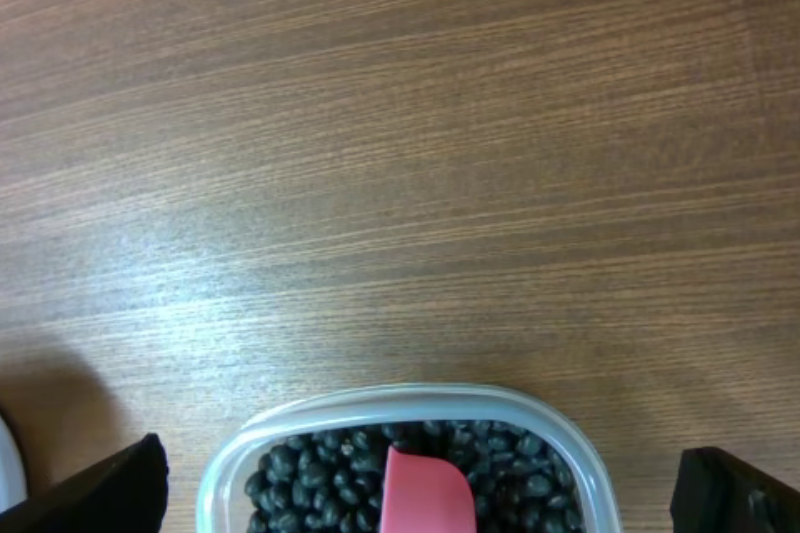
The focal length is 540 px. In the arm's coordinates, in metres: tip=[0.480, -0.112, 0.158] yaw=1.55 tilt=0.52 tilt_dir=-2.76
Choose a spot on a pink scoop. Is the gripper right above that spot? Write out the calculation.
Pink scoop: at (429, 507)
Where the gripper would land: (491, 386)
Offset right in the picture: about -0.023 m
Offset up in the picture: about -0.044 m
Picture right, in the arm's axes = (cos(yaw), sin(yaw)) = (cos(1.55), sin(1.55)) = (0.021, 1.000)
Picture up, in the arm's axes = (-sin(yaw), cos(yaw)) = (-1.000, 0.021)
Move = offset right * picture right + offset up * picture up = -0.023 * (0.021, 1.000) + (-0.044) * (-1.000, 0.021) = (0.044, -0.024) m
Goal = tip + move = (0.480, -0.112) + (0.044, -0.024) = (0.524, -0.136) m
Distance to move = sqrt(0.044^2 + (-0.024)^2) = 0.050 m
Lined up (within 0.02 m)? 0.050 >= 0.02, so no
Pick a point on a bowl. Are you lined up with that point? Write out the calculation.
Bowl: at (399, 402)
Where the gripper would land: (491, 386)
Offset right in the picture: about -0.034 m
Offset up in the picture: about -0.007 m
Picture right, in the arm's axes = (cos(yaw), sin(yaw)) = (cos(1.55), sin(1.55)) = (0.021, 1.000)
Picture up, in the arm's axes = (-sin(yaw), cos(yaw)) = (-1.000, 0.021)
Move = offset right * picture right + offset up * picture up = -0.034 * (0.021, 1.000) + (-0.007) * (-1.000, 0.021) = (0.006, -0.034) m
Goal = tip + move = (0.480, -0.112) + (0.006, -0.034) = (0.486, -0.146) m
Distance to move = sqrt(0.006^2 + (-0.034)^2) = 0.035 m
Lined up (within 0.02 m)? 0.035 >= 0.02, so no
